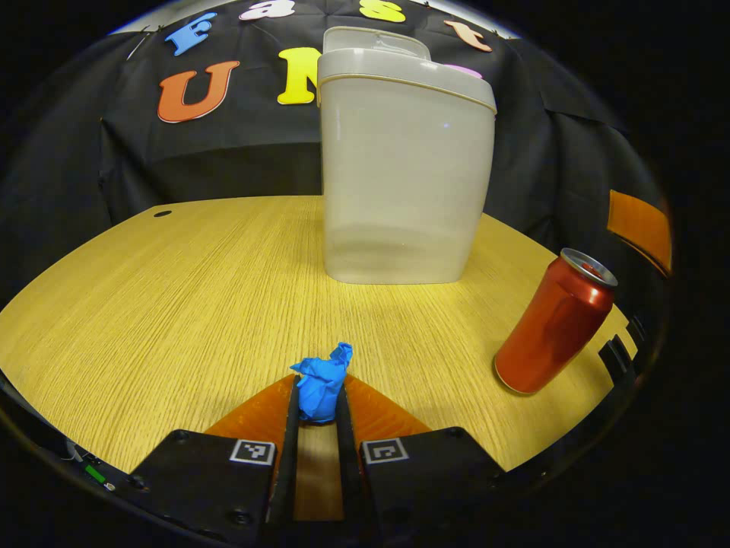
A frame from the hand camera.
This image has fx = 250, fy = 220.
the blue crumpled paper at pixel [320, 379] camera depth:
12.3 cm
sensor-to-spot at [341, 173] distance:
20.4 cm
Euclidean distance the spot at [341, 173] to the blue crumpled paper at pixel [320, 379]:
19.0 cm
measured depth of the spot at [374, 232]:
23.8 cm
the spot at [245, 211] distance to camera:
49.8 cm
